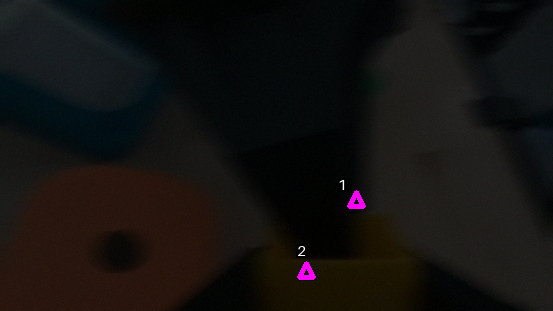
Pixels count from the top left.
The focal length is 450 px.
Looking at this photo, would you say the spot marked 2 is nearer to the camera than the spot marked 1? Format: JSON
{"estimate": true}
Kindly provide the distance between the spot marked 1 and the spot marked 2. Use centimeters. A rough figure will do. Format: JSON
{"estimate_cm": 3}
